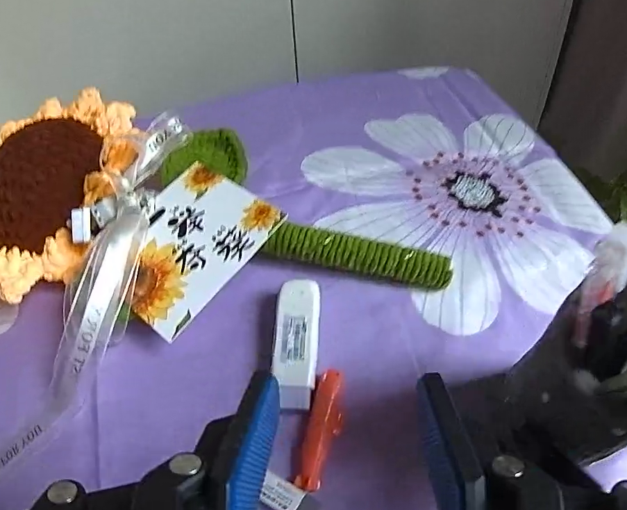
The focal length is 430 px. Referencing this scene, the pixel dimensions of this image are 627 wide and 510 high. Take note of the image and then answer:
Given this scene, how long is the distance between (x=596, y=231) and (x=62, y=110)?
1.600 feet

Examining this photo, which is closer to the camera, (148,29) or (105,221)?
(105,221)

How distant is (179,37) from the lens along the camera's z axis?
540mm

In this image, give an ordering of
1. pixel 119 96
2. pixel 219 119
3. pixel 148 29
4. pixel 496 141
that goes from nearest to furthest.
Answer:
pixel 496 141 → pixel 219 119 → pixel 148 29 → pixel 119 96

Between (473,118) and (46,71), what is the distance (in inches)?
23.06

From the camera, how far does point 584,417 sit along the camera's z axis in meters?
0.125

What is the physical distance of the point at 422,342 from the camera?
9.49 inches

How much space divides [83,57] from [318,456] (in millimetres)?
605

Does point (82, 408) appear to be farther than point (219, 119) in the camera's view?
No

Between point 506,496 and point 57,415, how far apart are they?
0.259 meters

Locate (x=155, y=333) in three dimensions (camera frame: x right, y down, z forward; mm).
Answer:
(-102, 49, 257)

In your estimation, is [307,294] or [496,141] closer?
[307,294]

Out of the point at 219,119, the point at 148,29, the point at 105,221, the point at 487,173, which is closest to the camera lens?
the point at 105,221

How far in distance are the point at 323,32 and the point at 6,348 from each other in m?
0.584

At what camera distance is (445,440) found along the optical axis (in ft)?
0.275

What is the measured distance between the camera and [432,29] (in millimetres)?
627

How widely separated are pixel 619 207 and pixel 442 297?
35.9cm

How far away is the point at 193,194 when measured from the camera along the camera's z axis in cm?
28.4

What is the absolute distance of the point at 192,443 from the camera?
0.690 ft

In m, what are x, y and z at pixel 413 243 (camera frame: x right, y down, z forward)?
(0.069, -0.008, 0.289)

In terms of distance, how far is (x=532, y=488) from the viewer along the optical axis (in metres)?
0.064

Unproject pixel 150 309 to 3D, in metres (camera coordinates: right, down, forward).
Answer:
(-0.096, 0.031, 0.236)

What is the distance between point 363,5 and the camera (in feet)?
1.875
